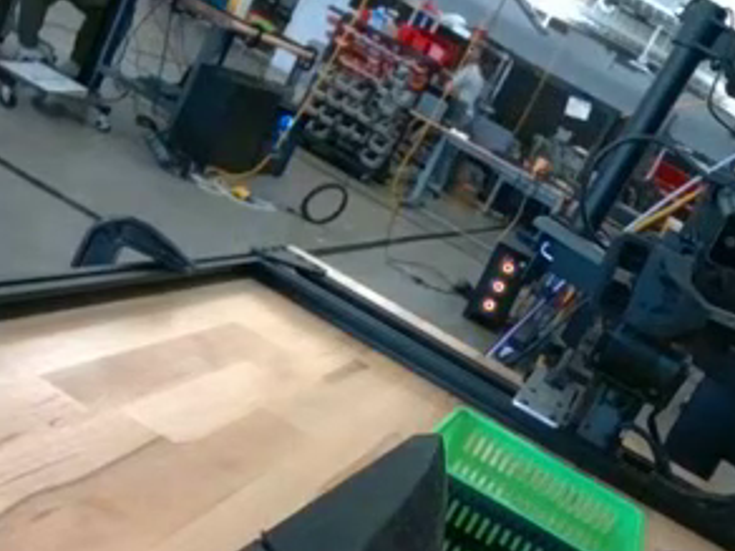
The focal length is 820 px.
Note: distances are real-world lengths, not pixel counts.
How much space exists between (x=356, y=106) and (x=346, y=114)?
72mm

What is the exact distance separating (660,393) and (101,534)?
49.7 cm

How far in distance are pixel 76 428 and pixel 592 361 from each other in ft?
1.460

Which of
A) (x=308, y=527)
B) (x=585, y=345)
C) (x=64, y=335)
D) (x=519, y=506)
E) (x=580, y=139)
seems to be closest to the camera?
(x=308, y=527)

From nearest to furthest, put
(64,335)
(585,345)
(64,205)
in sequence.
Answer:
(64,335)
(585,345)
(64,205)

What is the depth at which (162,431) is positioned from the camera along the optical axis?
51.9 cm

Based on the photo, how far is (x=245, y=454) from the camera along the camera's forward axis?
0.528 metres

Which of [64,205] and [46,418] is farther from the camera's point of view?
[64,205]

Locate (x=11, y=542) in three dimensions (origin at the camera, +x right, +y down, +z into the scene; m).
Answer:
(-0.153, 0.118, 0.390)

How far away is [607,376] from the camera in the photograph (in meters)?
0.727

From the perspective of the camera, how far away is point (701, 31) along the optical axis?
3.750 feet

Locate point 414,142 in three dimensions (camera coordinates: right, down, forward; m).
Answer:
(0.286, -0.759, 4.769)

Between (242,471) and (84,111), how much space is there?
159.59 inches

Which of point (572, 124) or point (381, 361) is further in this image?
point (572, 124)

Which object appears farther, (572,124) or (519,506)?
(572,124)

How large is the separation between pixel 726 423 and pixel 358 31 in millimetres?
4115

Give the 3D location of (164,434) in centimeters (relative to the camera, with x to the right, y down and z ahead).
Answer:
(-11.8, 9.6, 51.7)

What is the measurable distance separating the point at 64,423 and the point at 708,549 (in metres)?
0.560

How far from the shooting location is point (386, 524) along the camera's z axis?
0.079 meters

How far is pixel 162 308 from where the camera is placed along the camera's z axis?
2.259 feet

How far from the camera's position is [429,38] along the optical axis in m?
4.756

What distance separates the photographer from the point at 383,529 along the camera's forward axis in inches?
3.07

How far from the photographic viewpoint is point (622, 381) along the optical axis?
72.4 centimetres
